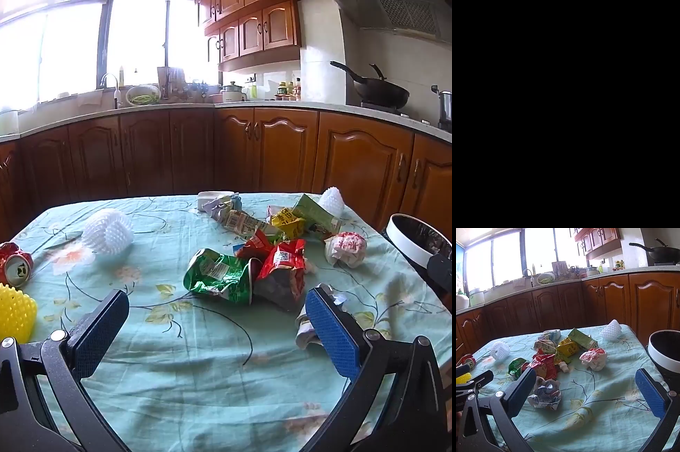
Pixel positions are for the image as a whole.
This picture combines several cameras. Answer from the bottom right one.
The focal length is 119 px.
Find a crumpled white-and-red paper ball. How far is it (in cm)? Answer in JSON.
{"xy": [594, 359], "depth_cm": 25.7}
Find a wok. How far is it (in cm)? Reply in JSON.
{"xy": [664, 253], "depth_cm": 57.3}
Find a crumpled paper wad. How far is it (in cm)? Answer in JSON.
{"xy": [546, 393], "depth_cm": 18.4}
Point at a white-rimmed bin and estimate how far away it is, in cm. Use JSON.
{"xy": [678, 353], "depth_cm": 33.2}
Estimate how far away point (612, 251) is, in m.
1.527
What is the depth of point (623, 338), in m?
0.403
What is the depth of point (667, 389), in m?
0.178
